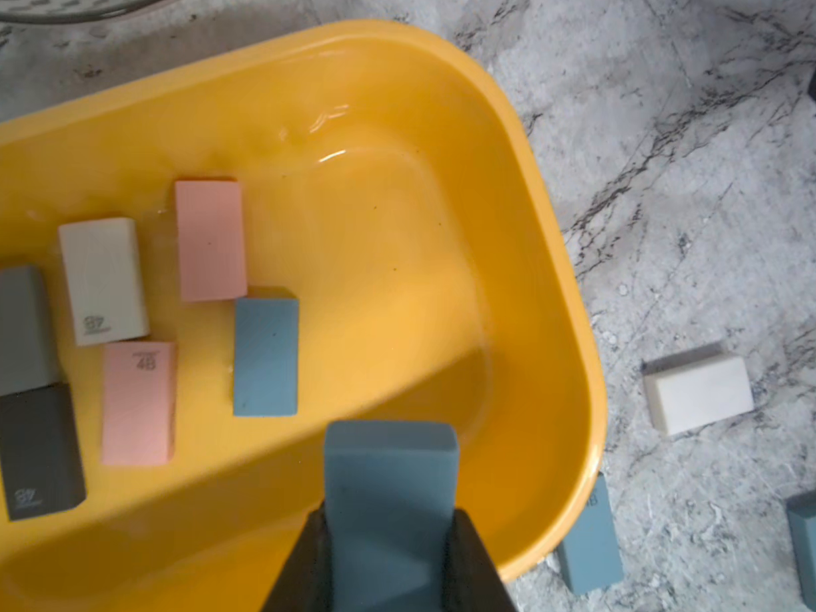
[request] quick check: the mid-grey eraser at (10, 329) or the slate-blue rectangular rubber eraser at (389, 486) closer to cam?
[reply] I'd say the slate-blue rectangular rubber eraser.
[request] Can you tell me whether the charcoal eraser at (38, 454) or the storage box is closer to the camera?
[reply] Looks like the storage box.
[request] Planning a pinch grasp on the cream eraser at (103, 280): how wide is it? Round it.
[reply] My estimate is 3 cm.
